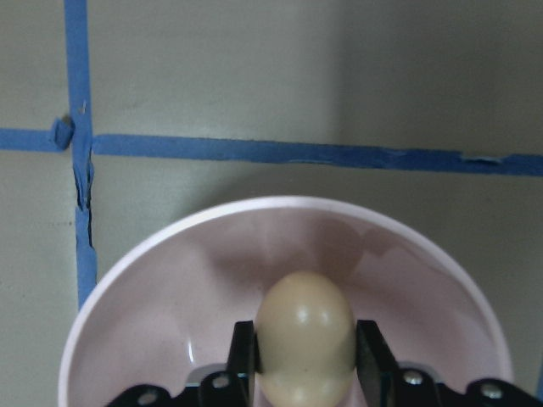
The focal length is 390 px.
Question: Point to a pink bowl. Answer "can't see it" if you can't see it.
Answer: [152, 287]

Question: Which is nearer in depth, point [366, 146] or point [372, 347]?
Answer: Point [372, 347].

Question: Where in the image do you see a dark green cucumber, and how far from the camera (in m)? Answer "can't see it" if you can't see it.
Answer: can't see it

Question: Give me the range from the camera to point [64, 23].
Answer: Roughly 0.179 m.

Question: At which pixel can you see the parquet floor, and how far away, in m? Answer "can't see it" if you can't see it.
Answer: can't see it

